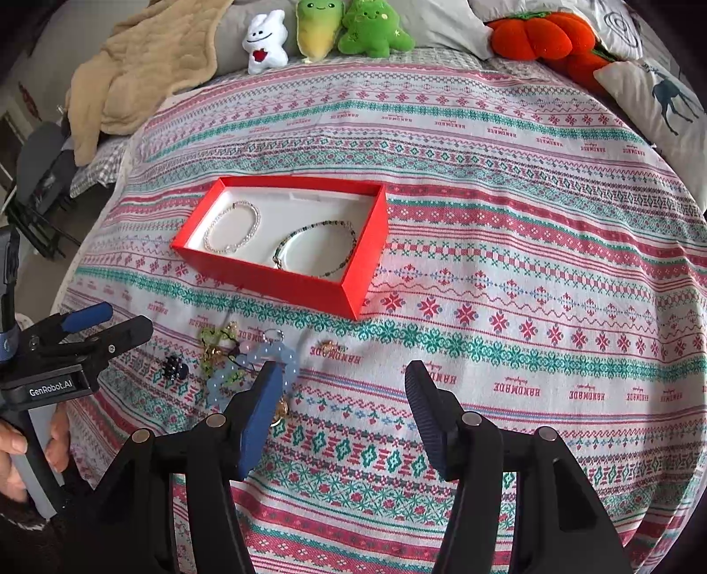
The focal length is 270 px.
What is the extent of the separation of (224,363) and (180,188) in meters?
0.297

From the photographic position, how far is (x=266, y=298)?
239mm

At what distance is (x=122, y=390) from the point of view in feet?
0.703

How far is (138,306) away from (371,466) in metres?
0.306

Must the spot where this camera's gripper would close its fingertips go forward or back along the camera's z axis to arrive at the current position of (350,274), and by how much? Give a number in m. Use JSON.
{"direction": "forward", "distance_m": 0.042}

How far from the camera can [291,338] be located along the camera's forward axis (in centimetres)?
21.8

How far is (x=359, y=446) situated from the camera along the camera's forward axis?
16.9 cm

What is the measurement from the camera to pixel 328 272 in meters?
0.184

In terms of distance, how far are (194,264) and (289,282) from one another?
12.6 cm

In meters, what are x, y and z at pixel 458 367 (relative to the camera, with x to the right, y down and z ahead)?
(0.082, 0.050, 0.181)

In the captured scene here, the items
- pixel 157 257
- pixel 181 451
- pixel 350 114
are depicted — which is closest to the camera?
pixel 181 451

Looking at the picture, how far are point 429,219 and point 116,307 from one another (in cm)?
40.4

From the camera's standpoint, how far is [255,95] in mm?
380

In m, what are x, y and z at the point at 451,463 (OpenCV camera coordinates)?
(0.030, 0.047, 0.062)

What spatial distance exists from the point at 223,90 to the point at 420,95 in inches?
15.92

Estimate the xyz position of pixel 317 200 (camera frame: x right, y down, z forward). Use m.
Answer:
(-0.025, -0.085, 0.225)

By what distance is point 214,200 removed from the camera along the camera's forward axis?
255 millimetres

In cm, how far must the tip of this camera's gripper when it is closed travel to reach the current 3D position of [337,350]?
7.8

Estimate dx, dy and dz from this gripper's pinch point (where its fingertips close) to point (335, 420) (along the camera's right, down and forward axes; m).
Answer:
(-0.009, 0.052, 0.055)

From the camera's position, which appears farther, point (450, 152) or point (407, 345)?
point (450, 152)

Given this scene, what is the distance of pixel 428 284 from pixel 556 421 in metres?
0.158

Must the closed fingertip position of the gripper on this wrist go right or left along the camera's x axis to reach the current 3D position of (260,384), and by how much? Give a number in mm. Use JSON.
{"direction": "left", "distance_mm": 34}

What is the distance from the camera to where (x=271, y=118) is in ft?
1.203

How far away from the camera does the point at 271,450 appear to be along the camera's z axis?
17.8 cm

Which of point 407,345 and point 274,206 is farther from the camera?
point 274,206

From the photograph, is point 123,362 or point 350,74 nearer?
point 123,362

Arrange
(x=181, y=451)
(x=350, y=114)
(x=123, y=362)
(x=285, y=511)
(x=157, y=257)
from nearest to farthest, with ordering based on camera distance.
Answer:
1. (x=181, y=451)
2. (x=285, y=511)
3. (x=123, y=362)
4. (x=157, y=257)
5. (x=350, y=114)
